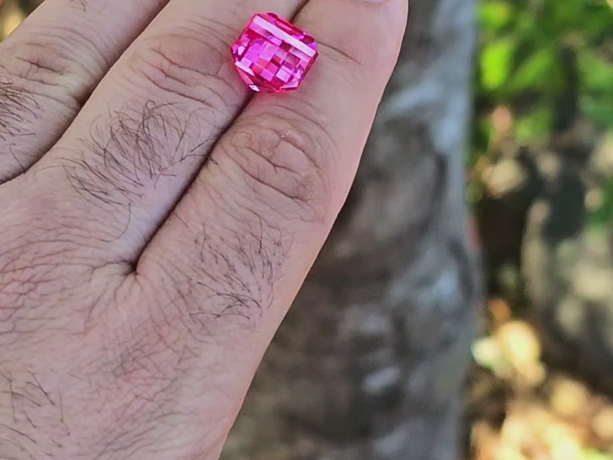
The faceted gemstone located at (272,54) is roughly 12 mm across.
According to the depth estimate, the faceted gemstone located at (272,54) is 216 mm from the camera.
